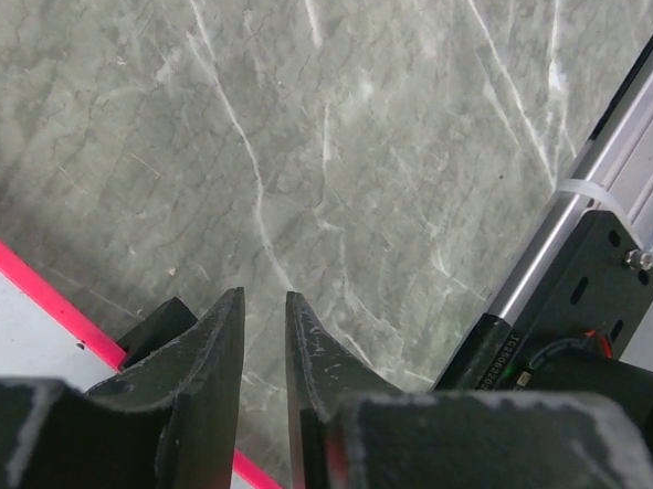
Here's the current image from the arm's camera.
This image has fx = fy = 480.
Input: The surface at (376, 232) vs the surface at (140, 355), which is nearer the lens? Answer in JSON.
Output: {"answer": "surface at (140, 355)"}
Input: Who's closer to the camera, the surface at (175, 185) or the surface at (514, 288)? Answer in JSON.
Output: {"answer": "surface at (175, 185)"}
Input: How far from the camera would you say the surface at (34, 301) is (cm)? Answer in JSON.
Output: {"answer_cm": 13.3}
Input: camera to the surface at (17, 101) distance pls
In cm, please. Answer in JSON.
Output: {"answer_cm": 13.8}
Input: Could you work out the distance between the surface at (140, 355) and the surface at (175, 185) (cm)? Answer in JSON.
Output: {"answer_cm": 5.9}
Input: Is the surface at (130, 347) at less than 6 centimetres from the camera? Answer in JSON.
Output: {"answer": false}
